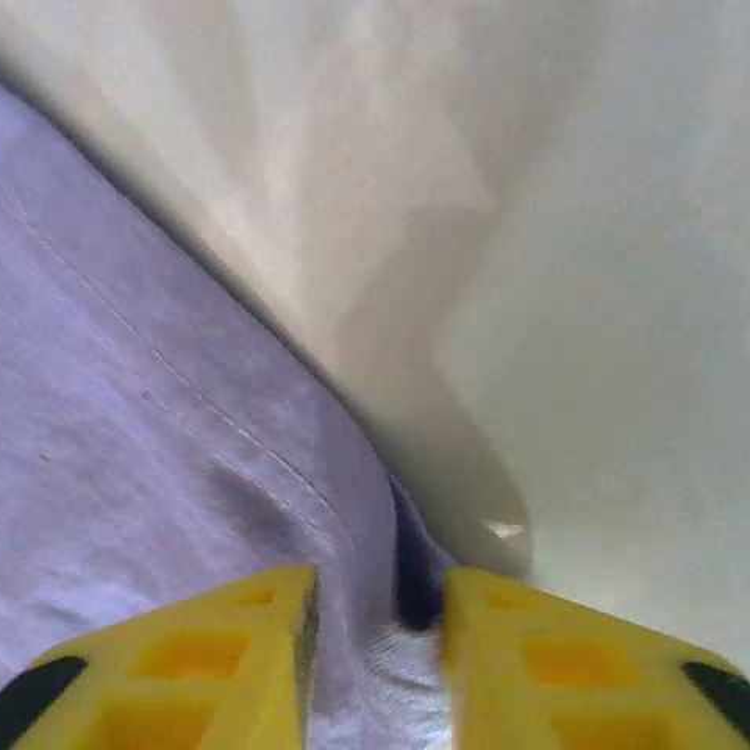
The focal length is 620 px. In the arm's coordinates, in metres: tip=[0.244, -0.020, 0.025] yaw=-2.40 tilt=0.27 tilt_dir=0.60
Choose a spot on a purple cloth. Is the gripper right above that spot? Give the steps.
Purple cloth: at (103, 446)
Where the gripper would land: (385, 586)
Error right in the picture ≈ -0.058 m
Error up in the picture ≈ 0.009 m
Picture right, in the arm's axes = (cos(yaw), sin(yaw)) = (cos(-2.40), sin(-2.40)) = (-0.737, -0.675)
Picture up, in the arm's axes = (-sin(yaw), cos(yaw)) = (0.675, -0.737)
Move = error right * picture right + error up * picture up = -0.058 * (-0.737, -0.675) + 0.009 * (0.675, -0.737) = (0.049, 0.033) m
New position = tip + move = (0.244, -0.020) + (0.049, 0.033) = (0.293, 0.013) m
Length of the move = sqrt(0.049^2 + 0.033^2) = 0.059 m
Lined up (within 0.02 m)? 0.059 >= 0.02, so no
